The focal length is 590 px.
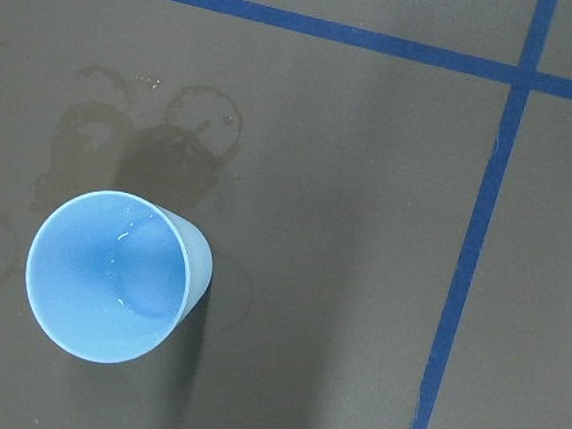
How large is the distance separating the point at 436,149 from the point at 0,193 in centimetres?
25.9

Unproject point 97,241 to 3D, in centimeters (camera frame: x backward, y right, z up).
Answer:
(-31.3, -10.2, -1.5)

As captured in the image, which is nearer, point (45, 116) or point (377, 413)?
point (377, 413)

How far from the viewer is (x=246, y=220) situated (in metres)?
0.33

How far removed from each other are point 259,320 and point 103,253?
95mm

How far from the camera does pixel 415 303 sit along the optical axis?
0.32 meters

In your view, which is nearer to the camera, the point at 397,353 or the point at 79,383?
the point at 397,353

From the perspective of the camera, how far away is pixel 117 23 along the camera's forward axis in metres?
0.34

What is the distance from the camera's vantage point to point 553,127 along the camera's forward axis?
0.31 meters

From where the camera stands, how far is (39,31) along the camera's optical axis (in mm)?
350

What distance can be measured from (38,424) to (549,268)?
1.007ft

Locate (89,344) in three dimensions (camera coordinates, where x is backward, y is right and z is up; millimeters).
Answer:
(-271, -91, -61)

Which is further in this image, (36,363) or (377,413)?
(36,363)

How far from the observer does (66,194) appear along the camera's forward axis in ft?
1.14

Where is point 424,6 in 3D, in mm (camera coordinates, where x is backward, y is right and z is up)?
(-323, 76, 114)

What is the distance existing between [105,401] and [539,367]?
0.24 meters

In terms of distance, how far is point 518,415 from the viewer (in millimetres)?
316

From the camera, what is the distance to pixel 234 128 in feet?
1.10

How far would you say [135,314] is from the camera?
0.32m

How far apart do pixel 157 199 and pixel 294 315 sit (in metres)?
0.10

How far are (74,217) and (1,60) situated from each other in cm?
14.2
